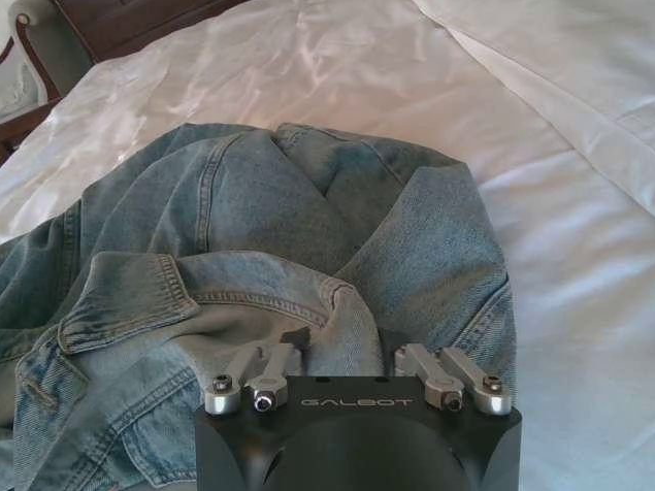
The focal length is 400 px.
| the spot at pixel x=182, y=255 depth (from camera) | 36.2 cm |
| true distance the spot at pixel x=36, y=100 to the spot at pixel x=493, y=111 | 317.9 cm |
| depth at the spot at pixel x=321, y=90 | 64.2 cm |
